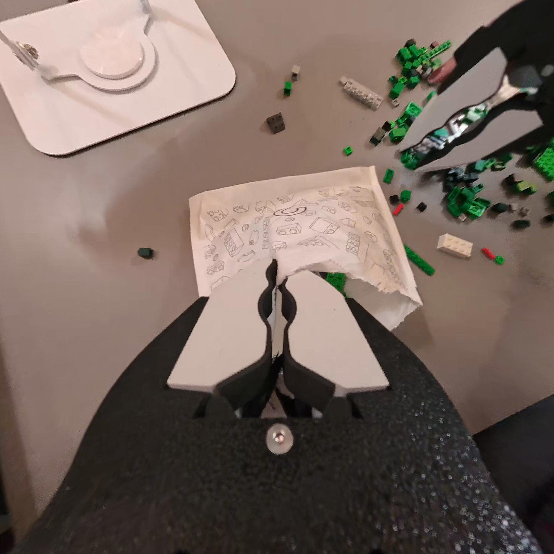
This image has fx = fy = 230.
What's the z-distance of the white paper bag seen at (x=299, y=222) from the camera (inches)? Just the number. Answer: 6.0
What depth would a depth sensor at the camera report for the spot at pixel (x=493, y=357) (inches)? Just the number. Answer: 9.9
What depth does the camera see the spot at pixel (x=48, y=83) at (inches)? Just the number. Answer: 9.6
